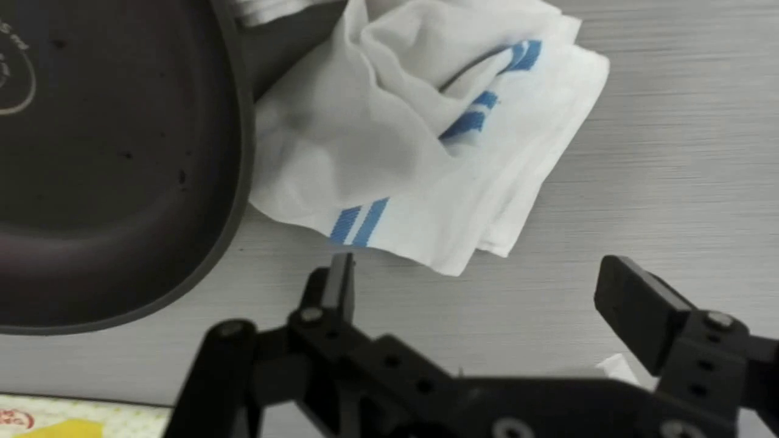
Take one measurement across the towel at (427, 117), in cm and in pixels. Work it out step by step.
Physical size ≈ 16.5 cm
Edges: (292, 68), (554, 164)
Apparent size = √((554 − 292)² + (164 − 68)²) = 279 px
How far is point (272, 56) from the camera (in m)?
0.243
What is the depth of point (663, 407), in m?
0.078
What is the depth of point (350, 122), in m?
0.247
